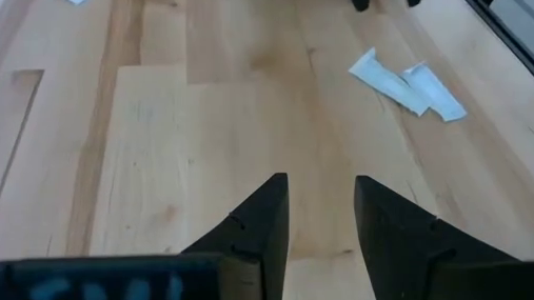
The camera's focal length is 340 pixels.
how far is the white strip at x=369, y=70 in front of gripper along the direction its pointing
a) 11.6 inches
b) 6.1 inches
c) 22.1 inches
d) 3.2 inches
b) 6.1 inches
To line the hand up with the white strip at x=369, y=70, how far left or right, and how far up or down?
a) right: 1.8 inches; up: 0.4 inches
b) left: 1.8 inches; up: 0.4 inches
a) right: 1.8 inches; up: 0.4 inches
